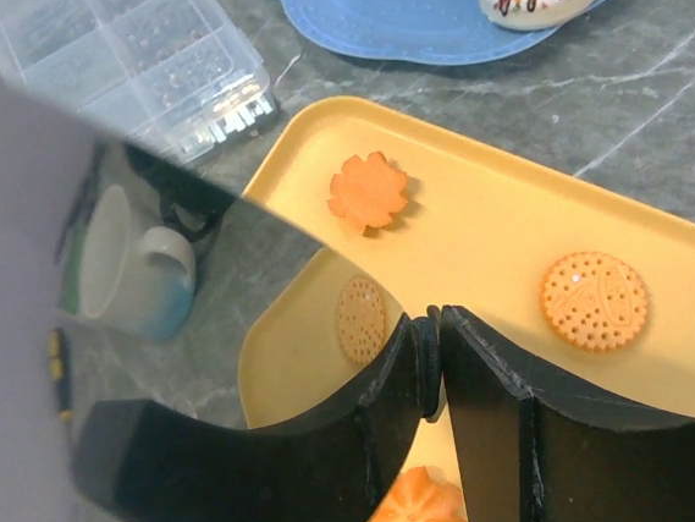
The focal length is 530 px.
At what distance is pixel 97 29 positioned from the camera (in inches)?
12.73

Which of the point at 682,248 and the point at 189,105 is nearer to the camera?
the point at 682,248

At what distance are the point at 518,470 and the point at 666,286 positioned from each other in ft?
0.721

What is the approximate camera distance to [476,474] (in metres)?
0.101

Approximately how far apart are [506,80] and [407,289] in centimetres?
14.2

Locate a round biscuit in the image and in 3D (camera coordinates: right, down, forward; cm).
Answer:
(595,302), at (11.6, 1.9, 24.7)

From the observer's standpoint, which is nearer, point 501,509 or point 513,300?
point 501,509

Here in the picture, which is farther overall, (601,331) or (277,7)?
(277,7)

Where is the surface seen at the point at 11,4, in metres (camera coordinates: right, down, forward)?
(-0.221, -0.168, 0.341)

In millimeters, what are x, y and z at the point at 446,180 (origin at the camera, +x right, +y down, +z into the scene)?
(54, -44, 290)

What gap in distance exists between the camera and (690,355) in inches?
9.51

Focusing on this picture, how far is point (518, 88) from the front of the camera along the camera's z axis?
30.6cm

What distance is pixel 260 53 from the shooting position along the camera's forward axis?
34.5 centimetres

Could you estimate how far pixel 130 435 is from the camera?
0.040 metres

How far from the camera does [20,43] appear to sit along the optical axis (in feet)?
1.075

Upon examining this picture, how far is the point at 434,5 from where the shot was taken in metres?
0.328

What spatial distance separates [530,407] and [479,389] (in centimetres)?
2.2

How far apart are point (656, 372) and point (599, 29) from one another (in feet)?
0.663
